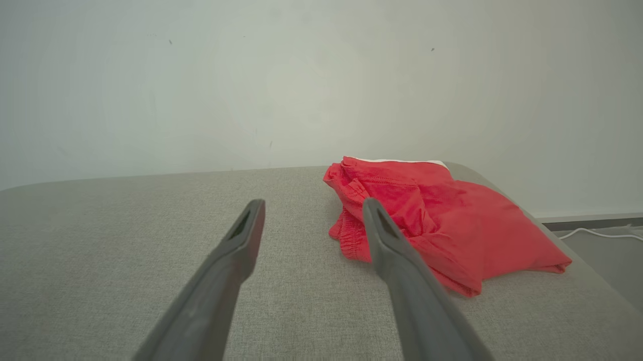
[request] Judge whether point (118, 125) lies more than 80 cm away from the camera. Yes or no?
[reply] No.
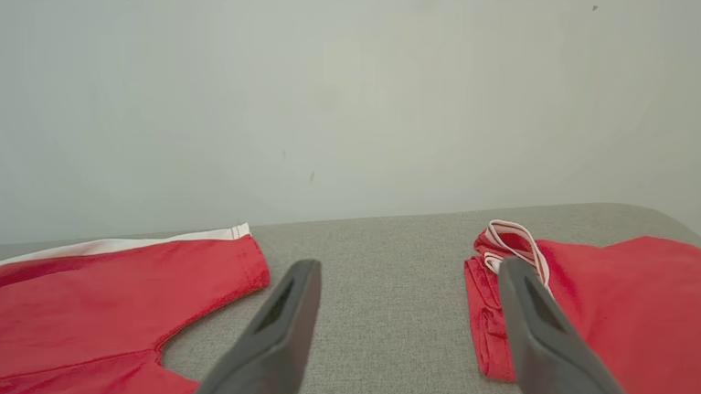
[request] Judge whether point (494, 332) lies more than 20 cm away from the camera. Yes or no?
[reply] Yes.
